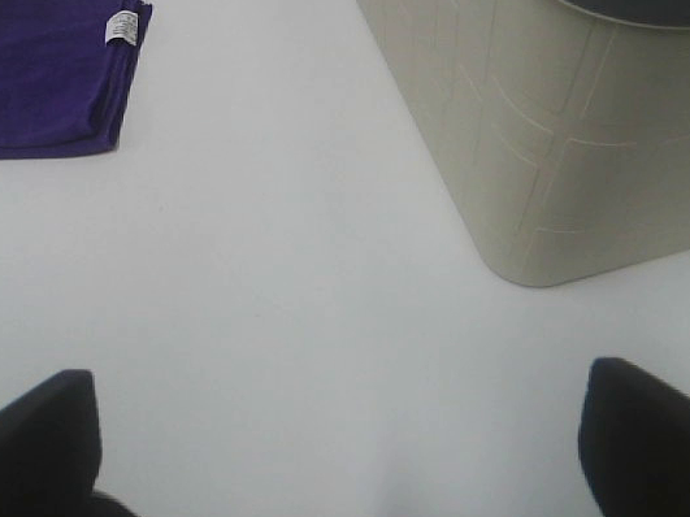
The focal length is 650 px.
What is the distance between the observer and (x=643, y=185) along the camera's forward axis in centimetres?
29.2

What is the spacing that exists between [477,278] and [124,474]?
0.218 m

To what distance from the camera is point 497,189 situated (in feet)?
1.053

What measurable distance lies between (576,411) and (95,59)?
400 millimetres

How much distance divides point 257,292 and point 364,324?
6.5 centimetres

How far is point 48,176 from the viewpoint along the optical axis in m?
0.427

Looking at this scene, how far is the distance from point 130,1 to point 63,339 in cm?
28.5

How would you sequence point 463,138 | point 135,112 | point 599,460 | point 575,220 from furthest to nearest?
point 135,112 → point 463,138 → point 575,220 → point 599,460

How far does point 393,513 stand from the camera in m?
0.318

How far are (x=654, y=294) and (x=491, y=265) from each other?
0.093m

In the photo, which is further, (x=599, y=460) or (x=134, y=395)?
(x=134, y=395)

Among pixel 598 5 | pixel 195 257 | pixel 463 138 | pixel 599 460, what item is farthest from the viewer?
pixel 195 257

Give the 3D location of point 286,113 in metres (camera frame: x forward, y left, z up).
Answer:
(0.452, 0.041, 0.102)

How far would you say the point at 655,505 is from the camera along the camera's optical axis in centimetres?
9.9

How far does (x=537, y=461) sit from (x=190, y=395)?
18.2 centimetres

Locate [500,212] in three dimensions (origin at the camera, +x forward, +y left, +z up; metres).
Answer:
(0.330, -0.079, 0.023)

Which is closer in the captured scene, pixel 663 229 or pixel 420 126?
pixel 663 229

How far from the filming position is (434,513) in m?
0.318

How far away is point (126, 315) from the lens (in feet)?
1.227

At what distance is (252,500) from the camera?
32.2 centimetres

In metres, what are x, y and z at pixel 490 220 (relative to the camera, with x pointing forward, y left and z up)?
(0.348, -0.078, 0.021)

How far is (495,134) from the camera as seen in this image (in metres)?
0.297
